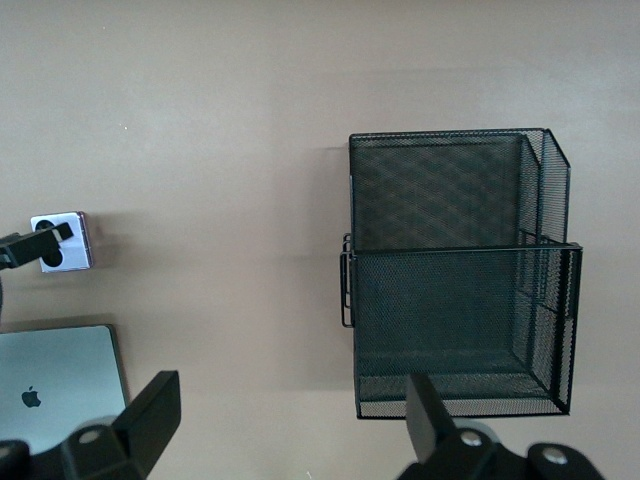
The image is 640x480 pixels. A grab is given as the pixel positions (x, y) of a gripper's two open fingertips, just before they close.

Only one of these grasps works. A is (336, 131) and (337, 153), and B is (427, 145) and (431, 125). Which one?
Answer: B

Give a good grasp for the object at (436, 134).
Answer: [[429, 124], [430, 146]]

